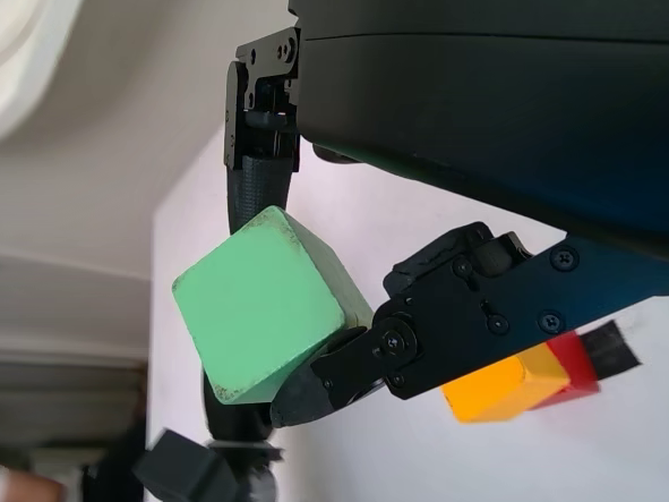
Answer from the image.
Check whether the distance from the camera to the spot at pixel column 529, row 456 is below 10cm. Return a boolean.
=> false
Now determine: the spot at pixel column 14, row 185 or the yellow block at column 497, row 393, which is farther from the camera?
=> The spot at pixel column 14, row 185, by depth.
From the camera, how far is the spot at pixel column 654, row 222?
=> 4.8cm.
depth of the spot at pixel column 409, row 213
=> I'd say 42.4cm.
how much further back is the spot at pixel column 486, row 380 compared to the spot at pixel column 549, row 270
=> The spot at pixel column 486, row 380 sits 15.2cm further back.
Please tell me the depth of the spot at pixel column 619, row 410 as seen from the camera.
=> About 26.1cm from the camera.
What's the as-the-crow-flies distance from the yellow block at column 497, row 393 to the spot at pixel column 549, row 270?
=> 16.7cm
